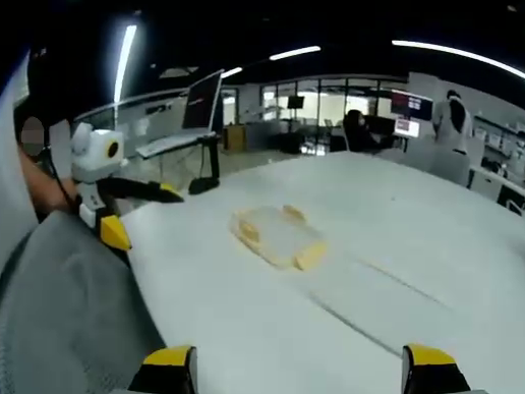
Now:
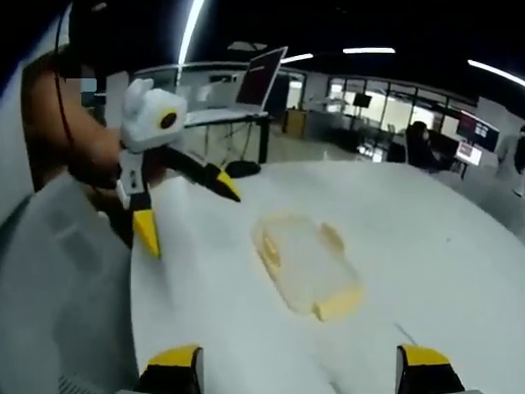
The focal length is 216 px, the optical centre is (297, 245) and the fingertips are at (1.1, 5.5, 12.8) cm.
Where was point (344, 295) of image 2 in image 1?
[314, 249]
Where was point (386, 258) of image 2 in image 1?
[342, 220]
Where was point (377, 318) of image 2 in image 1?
[347, 260]
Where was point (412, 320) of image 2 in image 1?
[377, 257]
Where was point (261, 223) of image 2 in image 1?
[236, 217]
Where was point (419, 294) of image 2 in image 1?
[378, 240]
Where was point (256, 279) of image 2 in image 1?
[240, 255]
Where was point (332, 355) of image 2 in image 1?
[317, 290]
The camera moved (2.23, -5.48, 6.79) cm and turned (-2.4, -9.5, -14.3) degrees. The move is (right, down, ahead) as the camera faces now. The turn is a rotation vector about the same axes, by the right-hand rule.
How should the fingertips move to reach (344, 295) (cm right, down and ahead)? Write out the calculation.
Same point in image 1: (314, 249)
Lens distortion: small
With the camera's turn undone = (314, 249) rotated by (2.4, 9.5, 14.3) degrees = (350, 249)
Disparity in y = 249 − 295 = -46 px
Pixels from centre = 249 − 245 = 4 px
Depth = (focal length × move down − pixels from centre × move ahead) / disparity = (216 × (-5.48) − 4 × 6.79) / (-46) = (-1183.68 − 27.16) / (-46) = -1210.84 / (-46) = 26.3 cm
Right of the camera ≈ 6.0 cm
Down from the camera ≈ 6.4 cm
Offset = (right, down, depth) − fingertips = (6.0, 6.4, 26.3) − (1.1, 5.5, 12.8) = (4.9, 0.9, 13.5) cm
Is that point where the fingertips would close? no
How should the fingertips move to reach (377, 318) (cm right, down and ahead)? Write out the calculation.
Same point in image 1: (347, 260)
Lens distortion: too large to triangulate
Estimated depth ≈ 23.7 cm
Right of the camera ≈ 9.8 cm
Down from the camera ≈ 8.8 cm
Offset = (right, down, depth) − fingertips = (9.8, 8.8, 23.7) − (1.1, 5.5, 12.8) = (8.7, 3.3, 10.9) cm
Is that point where the fingertips would close? no
